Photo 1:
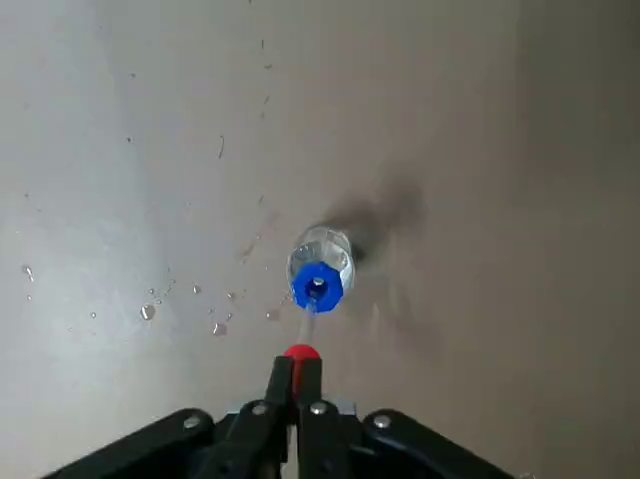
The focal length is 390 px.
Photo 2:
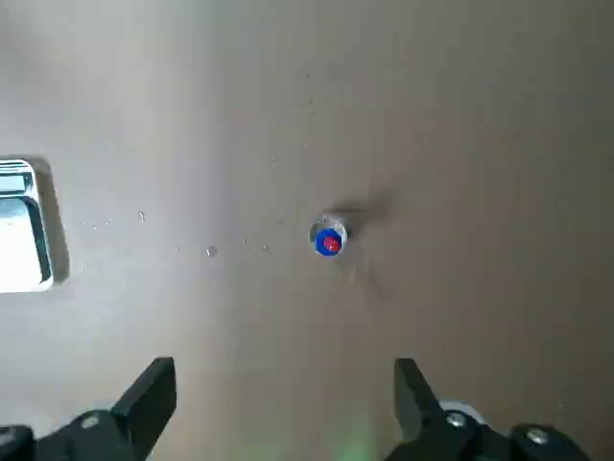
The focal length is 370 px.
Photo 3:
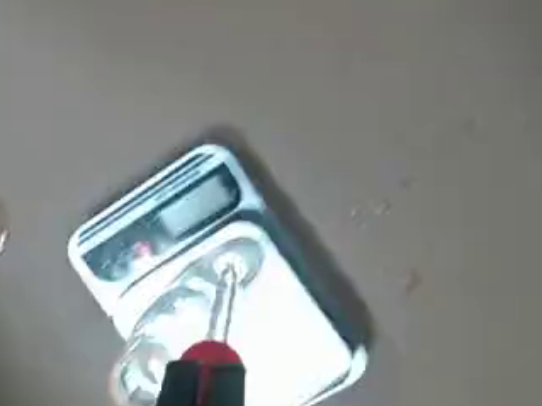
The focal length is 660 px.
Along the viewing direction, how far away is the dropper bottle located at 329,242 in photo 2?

473 mm.

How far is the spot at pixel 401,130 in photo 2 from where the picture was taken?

555 mm.

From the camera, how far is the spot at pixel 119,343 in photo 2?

625 mm.

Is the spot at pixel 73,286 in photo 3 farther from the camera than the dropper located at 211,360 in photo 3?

Yes.

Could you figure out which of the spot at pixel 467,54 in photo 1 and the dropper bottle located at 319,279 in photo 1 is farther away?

The spot at pixel 467,54 in photo 1.

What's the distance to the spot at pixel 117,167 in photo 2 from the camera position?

570 mm.

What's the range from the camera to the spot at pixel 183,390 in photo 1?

405 mm.

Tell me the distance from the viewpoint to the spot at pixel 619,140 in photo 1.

346 mm.

